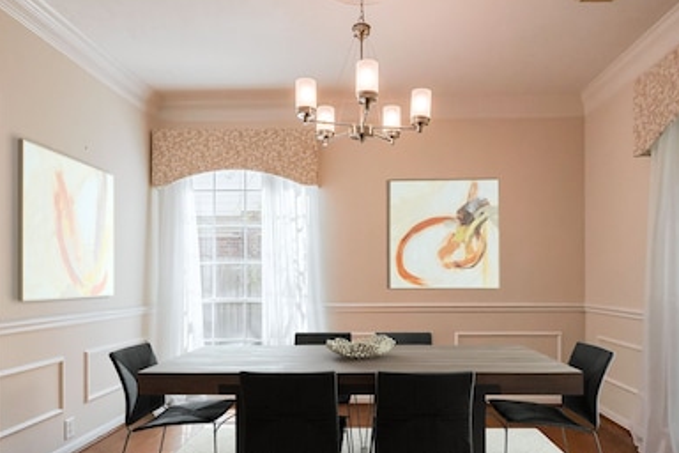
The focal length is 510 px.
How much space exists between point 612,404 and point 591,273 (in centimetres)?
115

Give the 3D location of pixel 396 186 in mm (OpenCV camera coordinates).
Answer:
(551, -356, 4790)

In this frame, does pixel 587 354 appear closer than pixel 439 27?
Yes

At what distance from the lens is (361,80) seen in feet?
8.41

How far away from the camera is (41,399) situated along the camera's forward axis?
10.4 feet

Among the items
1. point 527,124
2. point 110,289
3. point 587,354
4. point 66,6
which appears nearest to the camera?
point 587,354

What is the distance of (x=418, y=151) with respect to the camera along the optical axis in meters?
4.79

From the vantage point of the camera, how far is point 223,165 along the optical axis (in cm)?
479

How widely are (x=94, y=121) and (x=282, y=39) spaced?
1.55 metres

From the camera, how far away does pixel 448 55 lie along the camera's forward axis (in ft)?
12.7

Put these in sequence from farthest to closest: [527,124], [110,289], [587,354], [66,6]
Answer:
[527,124]
[110,289]
[66,6]
[587,354]

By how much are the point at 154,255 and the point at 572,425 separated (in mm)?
3809

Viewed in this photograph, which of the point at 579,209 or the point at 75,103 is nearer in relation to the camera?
the point at 75,103

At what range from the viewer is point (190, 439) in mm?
3734

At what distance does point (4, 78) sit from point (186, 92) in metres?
1.86

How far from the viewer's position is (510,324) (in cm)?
459

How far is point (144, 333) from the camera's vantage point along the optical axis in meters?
4.59

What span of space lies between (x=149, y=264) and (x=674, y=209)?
13.8ft

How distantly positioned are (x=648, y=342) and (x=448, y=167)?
2.28 meters

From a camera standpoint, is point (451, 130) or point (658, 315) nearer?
point (658, 315)

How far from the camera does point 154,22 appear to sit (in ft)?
11.5

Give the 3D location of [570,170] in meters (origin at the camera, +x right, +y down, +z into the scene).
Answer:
(2.16, -0.50, 4.68)

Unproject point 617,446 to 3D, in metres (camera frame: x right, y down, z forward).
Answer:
(1.99, 1.57, 3.37)
